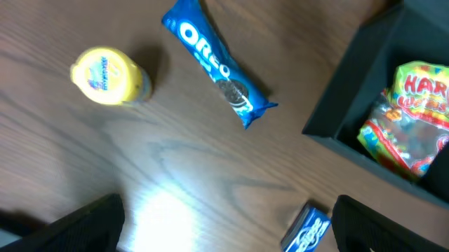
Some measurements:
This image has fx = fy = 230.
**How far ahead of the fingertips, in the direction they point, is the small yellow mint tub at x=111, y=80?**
~14.5cm.

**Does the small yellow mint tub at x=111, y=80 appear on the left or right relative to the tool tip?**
Left.

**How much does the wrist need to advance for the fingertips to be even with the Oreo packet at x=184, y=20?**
~23.0cm.

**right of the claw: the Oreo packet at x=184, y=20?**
No.

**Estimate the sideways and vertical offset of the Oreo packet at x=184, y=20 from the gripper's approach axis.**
5.0cm left / 6.6cm up.

